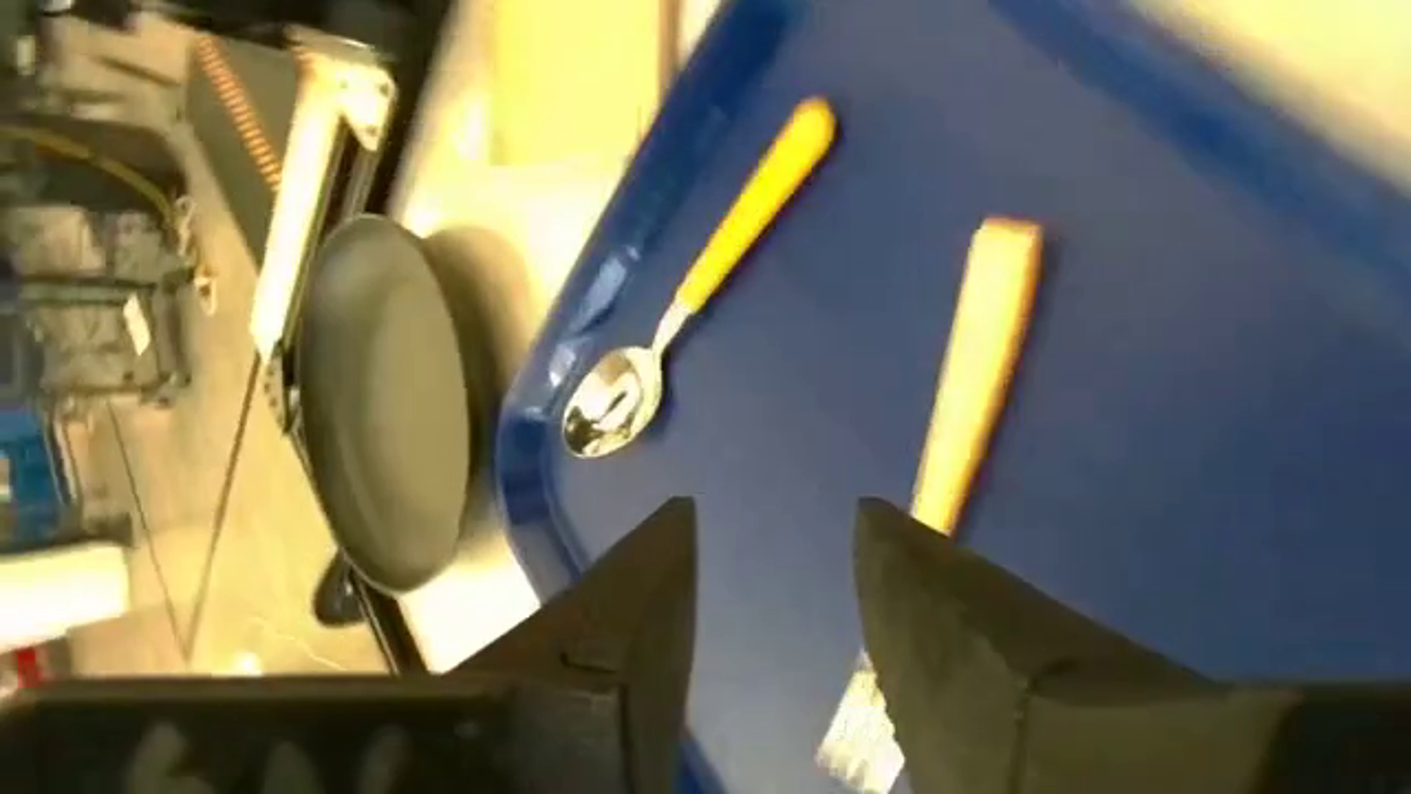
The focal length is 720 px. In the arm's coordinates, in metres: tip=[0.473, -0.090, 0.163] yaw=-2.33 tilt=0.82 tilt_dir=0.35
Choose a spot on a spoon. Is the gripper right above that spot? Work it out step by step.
Spoon: at (614, 400)
Where the gripper would land: (1058, 464)
Gap right in the picture ≈ -0.169 m
Gap up in the picture ≈ 0.018 m
Picture right, in the arm's axes = (cos(yaw), sin(yaw)) = (cos(-2.33), sin(-2.33)) = (-0.688, -0.725)
Picture up, in the arm's axes = (-sin(yaw), cos(yaw)) = (0.725, -0.688)
Move = gap right · picture right + gap up · picture up = -0.169 · (-0.688, -0.725) + 0.018 · (0.725, -0.688) = (0.129, 0.110) m
Target = tip + move = (0.473, -0.090) + (0.129, 0.110) = (0.602, 0.020) m
Length of the move = √(0.129² + 0.110²) = 0.170 m
Lined up (within 0.02 m)? 0.170 ≥ 0.02, so no
